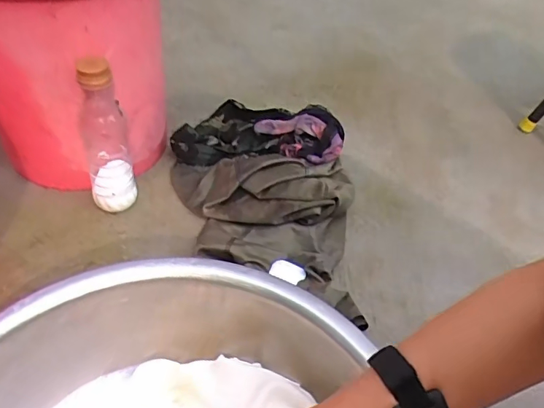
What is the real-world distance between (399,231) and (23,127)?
1.949 feet

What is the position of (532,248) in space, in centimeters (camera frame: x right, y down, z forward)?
(42.4, 7.3, 78.6)

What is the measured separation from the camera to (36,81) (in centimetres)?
61.7

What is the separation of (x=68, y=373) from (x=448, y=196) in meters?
0.67

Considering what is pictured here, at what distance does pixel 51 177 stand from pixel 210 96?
1.326 ft

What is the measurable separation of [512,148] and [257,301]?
74.1 cm

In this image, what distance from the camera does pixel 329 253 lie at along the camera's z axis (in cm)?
70.4

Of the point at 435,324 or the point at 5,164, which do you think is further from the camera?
the point at 5,164

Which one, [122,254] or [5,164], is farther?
[5,164]

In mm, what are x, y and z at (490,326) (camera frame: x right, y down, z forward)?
(145, 81, 321)

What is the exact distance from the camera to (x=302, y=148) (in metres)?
0.81

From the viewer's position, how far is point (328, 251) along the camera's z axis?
0.71 metres

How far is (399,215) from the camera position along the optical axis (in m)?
0.81

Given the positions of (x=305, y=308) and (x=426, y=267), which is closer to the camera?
(x=305, y=308)

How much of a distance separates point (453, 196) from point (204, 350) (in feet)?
1.75

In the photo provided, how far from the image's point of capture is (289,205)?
0.73 meters

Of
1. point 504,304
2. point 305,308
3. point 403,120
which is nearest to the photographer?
point 504,304

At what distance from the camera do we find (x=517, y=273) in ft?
1.09

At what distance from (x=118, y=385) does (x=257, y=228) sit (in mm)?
298

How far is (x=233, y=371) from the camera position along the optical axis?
49.6cm

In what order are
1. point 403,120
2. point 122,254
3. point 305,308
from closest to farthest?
point 305,308 → point 122,254 → point 403,120

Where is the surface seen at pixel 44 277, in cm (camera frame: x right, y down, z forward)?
(-31.3, 10.1, 66.6)

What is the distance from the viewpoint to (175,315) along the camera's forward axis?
1.802 ft
